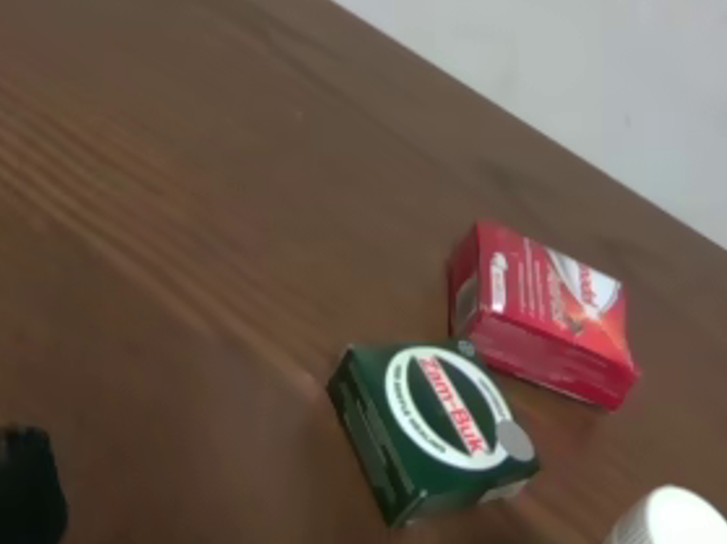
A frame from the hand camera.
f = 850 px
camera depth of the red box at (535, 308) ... 0.382 m
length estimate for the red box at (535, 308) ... 0.094 m
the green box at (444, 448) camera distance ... 0.301 m
